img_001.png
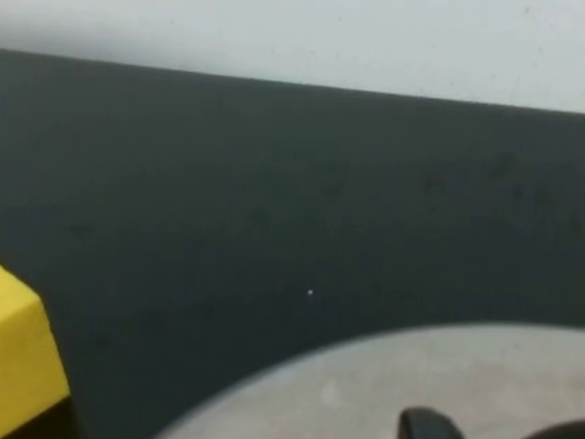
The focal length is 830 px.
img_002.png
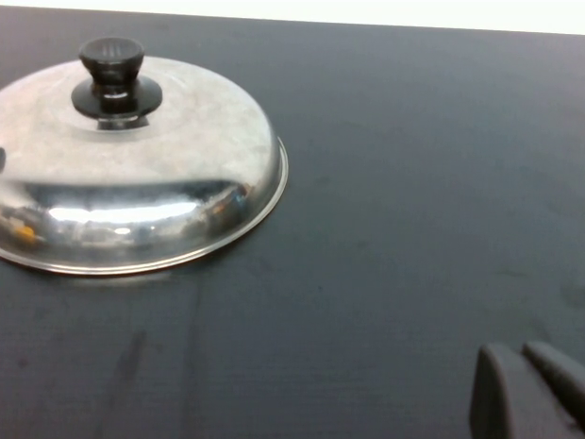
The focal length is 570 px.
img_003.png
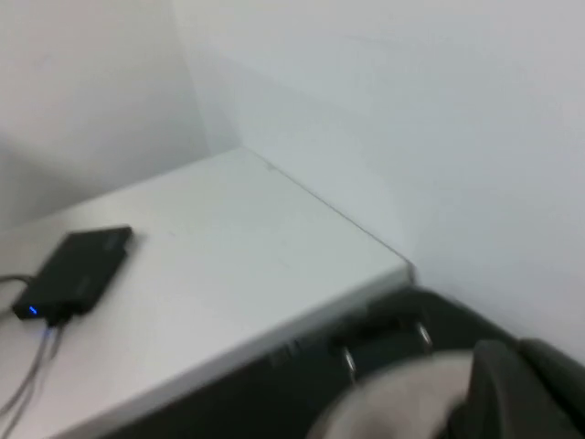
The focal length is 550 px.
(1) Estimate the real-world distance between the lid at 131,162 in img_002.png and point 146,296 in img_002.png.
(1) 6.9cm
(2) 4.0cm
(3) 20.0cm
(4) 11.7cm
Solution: 1
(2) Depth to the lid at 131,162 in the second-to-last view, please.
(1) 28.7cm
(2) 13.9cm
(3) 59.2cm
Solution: 1
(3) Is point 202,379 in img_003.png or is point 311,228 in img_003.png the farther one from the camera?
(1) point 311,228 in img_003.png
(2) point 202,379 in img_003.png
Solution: 1
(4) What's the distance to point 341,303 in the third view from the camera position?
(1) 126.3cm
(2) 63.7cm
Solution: 2
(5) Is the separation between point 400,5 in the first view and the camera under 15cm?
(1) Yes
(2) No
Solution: 2
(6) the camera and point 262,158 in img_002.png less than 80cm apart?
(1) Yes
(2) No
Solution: 1
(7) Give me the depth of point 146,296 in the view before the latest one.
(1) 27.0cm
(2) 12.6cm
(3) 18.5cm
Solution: 1
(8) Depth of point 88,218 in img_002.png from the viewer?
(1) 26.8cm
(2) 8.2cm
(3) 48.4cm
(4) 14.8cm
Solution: 1
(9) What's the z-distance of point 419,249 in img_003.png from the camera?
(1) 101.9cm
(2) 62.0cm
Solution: 2
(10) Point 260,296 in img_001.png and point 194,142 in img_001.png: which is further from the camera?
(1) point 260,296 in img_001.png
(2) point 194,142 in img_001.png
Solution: 2
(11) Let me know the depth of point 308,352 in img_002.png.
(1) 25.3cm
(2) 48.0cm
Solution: 1
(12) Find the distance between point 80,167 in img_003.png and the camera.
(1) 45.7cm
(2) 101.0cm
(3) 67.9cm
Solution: 2
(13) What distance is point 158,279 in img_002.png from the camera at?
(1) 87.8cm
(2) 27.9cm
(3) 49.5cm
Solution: 2
